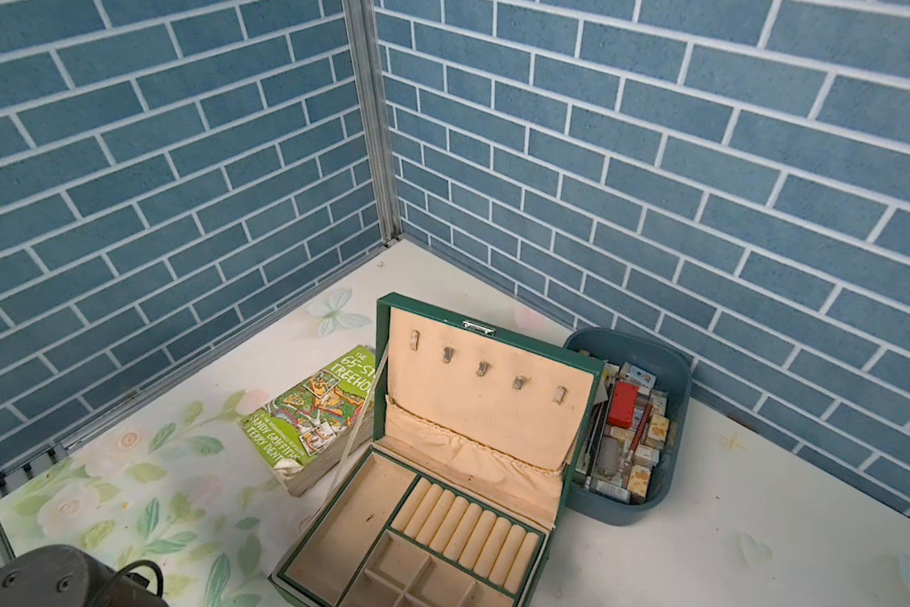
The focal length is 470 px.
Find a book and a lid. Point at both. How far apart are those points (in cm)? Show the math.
Book: pixel (296, 427), depth ≈ 59.9 cm
Lid: pixel (481, 398), depth ≈ 49.7 cm
Gap across the image ≈ 23.6 cm
Depth gap = 59.9 - 49.7 = 10.2 cm
Total distance = √(gap across the image² + depth gap²) = √(23.6² + 10.2²) = 25.7 cm
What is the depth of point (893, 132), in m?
0.393
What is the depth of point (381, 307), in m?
0.494
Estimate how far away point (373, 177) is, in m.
0.896
